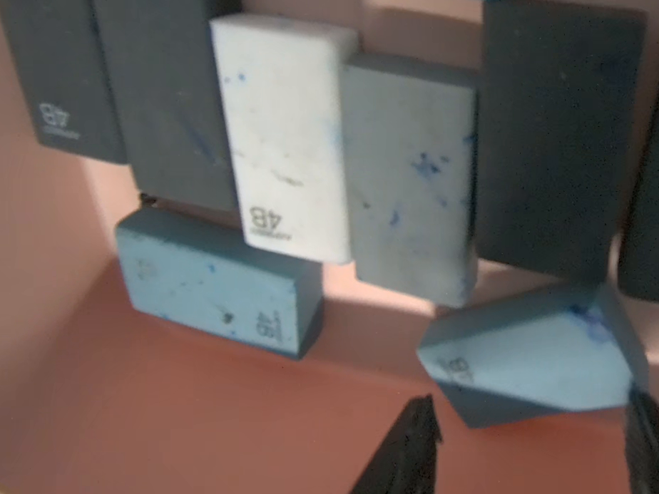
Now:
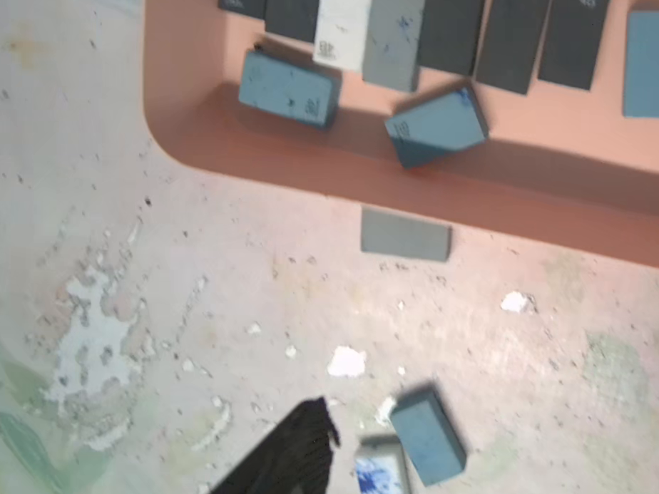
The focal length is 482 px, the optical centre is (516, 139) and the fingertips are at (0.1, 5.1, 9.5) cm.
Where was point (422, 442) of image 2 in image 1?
out of view
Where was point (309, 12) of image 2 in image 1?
[210, 146]
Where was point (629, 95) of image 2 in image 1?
out of view
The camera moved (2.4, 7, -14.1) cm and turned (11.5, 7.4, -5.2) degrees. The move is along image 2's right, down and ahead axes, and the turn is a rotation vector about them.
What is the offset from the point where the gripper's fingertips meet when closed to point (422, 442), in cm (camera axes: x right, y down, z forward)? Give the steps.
Match in image 1: out of view, so can't triangulate
Depth by eye ≈ 26.0 cm
Right of the camera ≈ -5.1 cm
Down from the camera ≈ 15.2 cm
From the fingertips = (right, down, depth) − fingertips = (-5.1, 15.2, 26.0) − (0.1, 5.1, 9.5) = (-5.2, 10.1, 16.5) cm
Would closing now pinch that exact spot? no
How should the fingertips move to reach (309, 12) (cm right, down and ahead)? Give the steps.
Match in image 1: (210, 146)
Lens distortion: small
Corrected for the turn = (210, 146) rotated by (-11.5, -7.4, 5.2) degrees = (103, 215)
Parallax in x = 103 − 309 = -206 px
Pixels from centre = 103 − 516 = -413 px
Depth = (focal length × move right − pixels from centre × move ahead) / parallax = (482 × 2.4 − (-413) × (-14.1)) / (-206) = (1156.8 − 5823.3) / (-206) = -4666.5 / (-206) = 22.7 cm
Right of the camera ≈ -9.8 cm
Down from the camera ≈ -5.6 cm
From the fingertips = (right, down, depth) − fingertips = (-9.8, -5.6, 22.7) − (0.1, 5.1, 9.5) = (-9.9, -10.7, 13.2) cm
Would closing now pinch that exact spot? no
